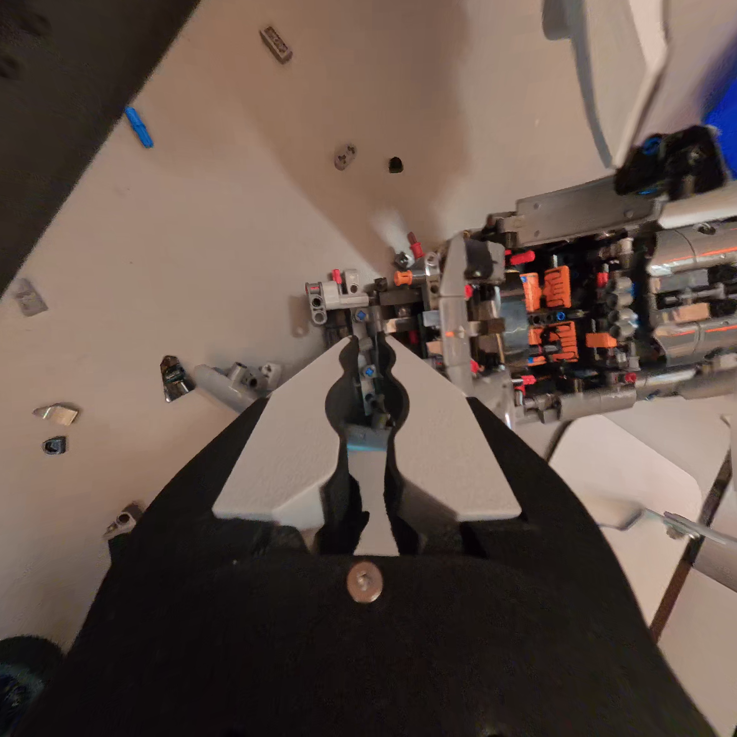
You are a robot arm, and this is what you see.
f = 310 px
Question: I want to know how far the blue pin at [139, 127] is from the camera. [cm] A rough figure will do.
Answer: 15

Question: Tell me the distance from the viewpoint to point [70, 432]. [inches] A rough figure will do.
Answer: 6

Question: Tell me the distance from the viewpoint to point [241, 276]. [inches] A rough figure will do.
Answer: 7

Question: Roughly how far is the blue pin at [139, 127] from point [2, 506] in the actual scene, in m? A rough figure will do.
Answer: 0.19

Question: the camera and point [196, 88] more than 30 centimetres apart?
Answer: nope

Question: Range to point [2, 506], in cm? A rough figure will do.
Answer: 15

